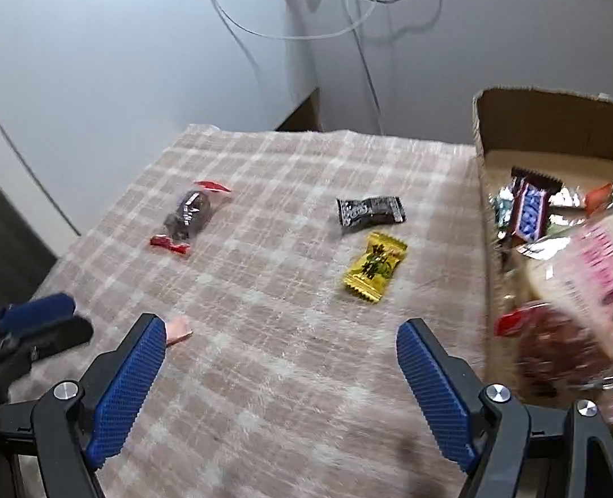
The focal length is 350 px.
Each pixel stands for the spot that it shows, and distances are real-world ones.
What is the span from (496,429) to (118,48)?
1.587ft

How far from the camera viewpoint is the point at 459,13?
0.478 m

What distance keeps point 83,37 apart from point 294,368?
41.4 centimetres

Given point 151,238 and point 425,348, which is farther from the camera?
point 151,238

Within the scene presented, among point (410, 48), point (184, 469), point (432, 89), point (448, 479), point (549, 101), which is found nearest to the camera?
point (448, 479)

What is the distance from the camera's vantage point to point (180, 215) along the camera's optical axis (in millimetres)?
289

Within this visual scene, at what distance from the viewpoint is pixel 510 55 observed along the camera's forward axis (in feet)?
1.591

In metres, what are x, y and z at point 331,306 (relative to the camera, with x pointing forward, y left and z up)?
(0.222, -0.016, -0.037)

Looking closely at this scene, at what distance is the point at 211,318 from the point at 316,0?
2.167 feet

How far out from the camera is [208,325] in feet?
0.760

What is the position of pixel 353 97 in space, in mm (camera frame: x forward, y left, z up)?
(734, -111, 340)

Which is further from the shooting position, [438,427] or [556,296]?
[556,296]

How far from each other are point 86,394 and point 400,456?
0.146 meters

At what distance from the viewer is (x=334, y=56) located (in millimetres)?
674

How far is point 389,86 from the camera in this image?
67.0cm

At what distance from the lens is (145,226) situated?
0.328 meters

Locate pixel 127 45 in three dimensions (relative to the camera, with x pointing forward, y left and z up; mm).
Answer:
(344, 223, 257)

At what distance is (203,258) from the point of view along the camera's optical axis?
10.92 inches

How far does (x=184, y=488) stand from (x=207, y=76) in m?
0.523

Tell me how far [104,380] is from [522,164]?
317 mm

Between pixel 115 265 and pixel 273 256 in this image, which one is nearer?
pixel 273 256

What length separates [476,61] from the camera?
20.95 inches

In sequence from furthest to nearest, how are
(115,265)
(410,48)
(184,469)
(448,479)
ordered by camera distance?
(410,48) → (115,265) → (184,469) → (448,479)
